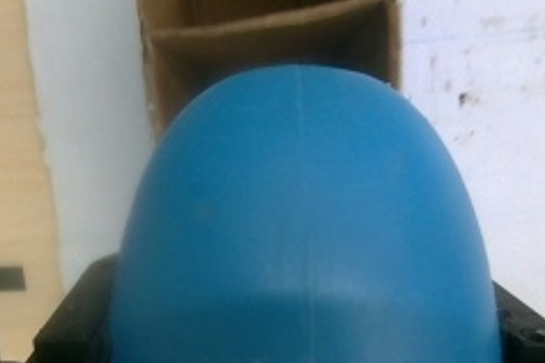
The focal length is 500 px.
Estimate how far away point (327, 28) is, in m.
0.204
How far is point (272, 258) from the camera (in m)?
0.069
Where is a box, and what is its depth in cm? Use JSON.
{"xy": [348, 28], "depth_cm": 20.7}
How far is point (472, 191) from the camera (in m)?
0.356
